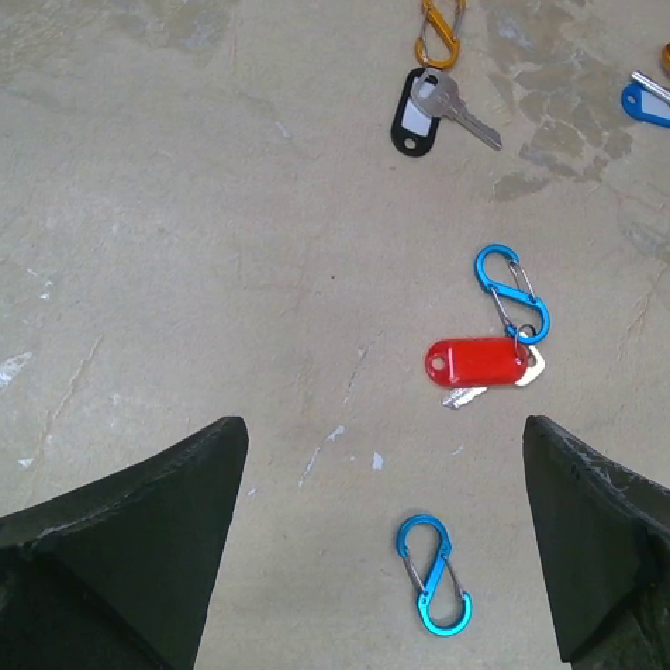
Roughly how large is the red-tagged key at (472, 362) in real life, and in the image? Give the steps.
Physical size ≈ 4.9 cm
Edges: (425, 365), (528, 359)
Size in the image = √((528 - 425)² + (365 - 359)²) = 103 px
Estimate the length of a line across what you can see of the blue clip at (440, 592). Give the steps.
Physical size ≈ 5.2 cm
Edges: (413, 517), (455, 634)
Size in the image = √((455 - 413)² + (634 - 517)²) = 124 px
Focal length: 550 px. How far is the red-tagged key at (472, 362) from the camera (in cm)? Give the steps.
Depth = focal length × physical size / size in the image = 550 × 4.9 / 103 = 26.2 cm
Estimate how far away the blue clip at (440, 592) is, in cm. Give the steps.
Depth = focal length × physical size / size in the image = 550 × 5.2 / 124 = 23.1 cm
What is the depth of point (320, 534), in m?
0.228
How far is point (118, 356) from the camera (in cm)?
21.9
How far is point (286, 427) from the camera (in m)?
0.231
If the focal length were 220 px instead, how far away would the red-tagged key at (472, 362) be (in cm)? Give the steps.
Depth = focal length × physical size / size in the image = 220 × 4.9 / 103 = 10.5 cm
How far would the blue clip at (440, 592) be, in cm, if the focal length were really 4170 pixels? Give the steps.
Depth = focal length × physical size / size in the image = 4170 × 5.2 / 124 = 174.9 cm
